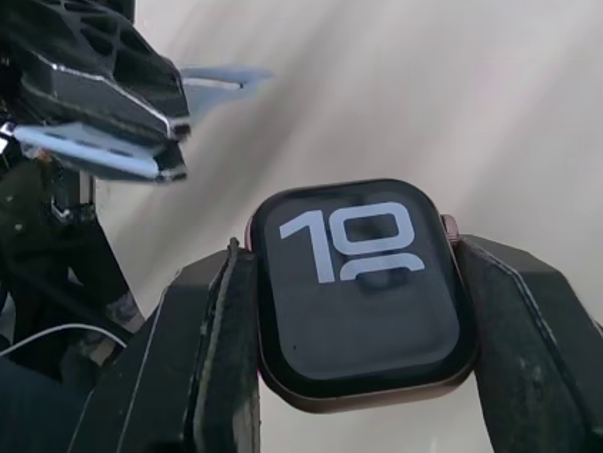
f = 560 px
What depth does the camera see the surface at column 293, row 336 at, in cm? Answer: Depth: 8.8 cm.
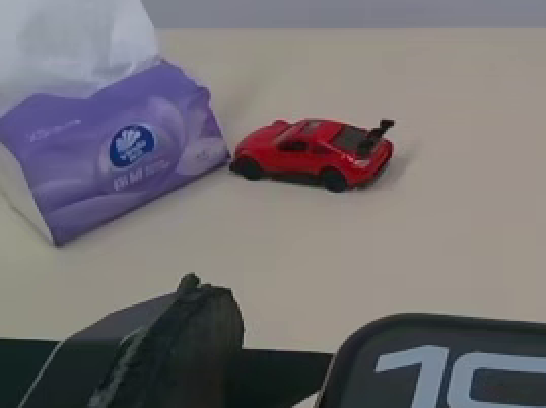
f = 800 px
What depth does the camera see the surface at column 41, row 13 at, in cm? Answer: Depth: 48.3 cm.
